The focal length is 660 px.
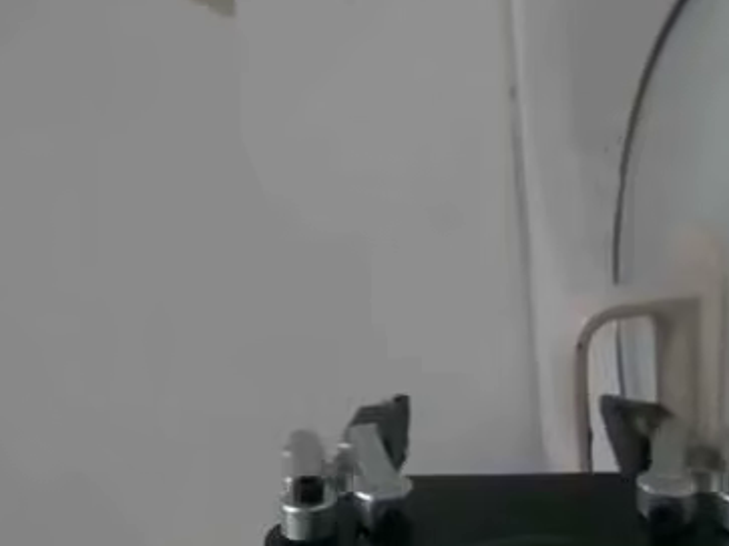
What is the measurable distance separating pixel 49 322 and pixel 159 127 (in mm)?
197

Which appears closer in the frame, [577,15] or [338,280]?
[577,15]

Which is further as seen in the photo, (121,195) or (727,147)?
(121,195)

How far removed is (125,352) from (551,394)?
0.376 metres

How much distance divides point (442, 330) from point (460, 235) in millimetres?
88

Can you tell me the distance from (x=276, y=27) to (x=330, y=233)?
180 millimetres

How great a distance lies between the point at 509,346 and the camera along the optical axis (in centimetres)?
60.3

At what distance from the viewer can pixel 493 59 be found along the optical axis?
0.561 m

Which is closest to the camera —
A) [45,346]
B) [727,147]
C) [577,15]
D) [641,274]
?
[727,147]

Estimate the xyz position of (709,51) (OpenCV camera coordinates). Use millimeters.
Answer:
(118, -76, 209)

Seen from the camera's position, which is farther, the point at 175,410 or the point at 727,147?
the point at 175,410

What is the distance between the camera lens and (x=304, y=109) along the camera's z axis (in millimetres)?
578

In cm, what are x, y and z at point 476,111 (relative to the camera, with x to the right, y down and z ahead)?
(9.9, -14.2, 56.9)

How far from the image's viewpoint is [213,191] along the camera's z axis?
0.595 m

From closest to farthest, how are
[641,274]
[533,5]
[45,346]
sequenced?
[641,274] < [533,5] < [45,346]

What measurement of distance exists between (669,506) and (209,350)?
0.518 metres

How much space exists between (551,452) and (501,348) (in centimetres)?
10.3

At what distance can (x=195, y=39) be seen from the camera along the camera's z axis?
0.573m

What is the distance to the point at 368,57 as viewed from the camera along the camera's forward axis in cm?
56.7

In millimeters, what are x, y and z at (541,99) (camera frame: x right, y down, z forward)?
(131, -128, 472)

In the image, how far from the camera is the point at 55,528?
66.0 centimetres

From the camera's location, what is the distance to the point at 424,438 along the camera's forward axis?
0.623 m

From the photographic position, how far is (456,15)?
1.827ft
